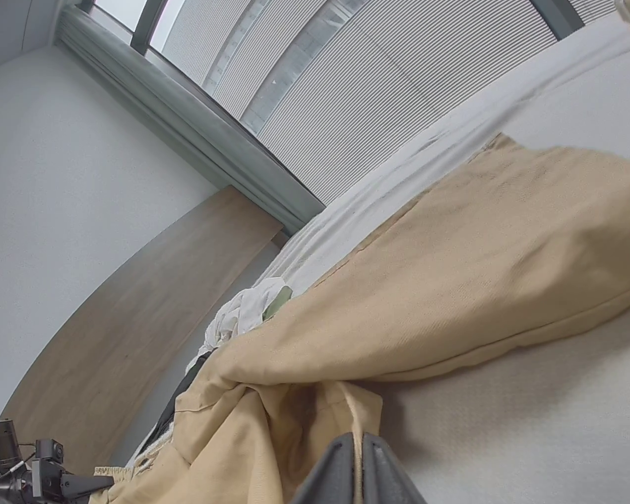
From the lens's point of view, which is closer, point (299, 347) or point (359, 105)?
point (299, 347)

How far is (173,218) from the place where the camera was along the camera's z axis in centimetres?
123.4

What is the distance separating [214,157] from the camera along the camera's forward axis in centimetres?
134.7

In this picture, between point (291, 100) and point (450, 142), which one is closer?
point (450, 142)

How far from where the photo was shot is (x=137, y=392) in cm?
70.2

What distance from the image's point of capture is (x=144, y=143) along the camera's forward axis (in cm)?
134.6

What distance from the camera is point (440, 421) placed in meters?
0.078

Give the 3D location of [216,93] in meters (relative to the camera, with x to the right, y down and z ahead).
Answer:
(-0.560, -0.890, 1.334)

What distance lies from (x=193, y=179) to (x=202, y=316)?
2.746 feet

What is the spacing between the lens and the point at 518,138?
19.8 cm

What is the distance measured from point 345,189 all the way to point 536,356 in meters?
1.310

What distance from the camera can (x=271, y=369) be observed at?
100 mm

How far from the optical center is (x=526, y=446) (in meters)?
0.046

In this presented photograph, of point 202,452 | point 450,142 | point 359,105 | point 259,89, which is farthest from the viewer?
point 259,89

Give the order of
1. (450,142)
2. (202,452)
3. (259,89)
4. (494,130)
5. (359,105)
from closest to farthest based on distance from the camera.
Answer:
(202,452)
(494,130)
(450,142)
(359,105)
(259,89)

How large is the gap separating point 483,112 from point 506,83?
0.838ft

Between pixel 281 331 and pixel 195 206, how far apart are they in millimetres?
1415

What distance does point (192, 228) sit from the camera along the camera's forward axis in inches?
46.51

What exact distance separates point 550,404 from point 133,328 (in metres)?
1.083

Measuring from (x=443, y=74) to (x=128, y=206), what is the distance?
4.818ft

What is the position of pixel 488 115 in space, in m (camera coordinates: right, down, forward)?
(0.261, -0.229, 0.336)

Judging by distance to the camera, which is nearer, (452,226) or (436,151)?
(452,226)

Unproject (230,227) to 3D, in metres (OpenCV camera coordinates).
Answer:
(-0.421, -0.127, 1.299)
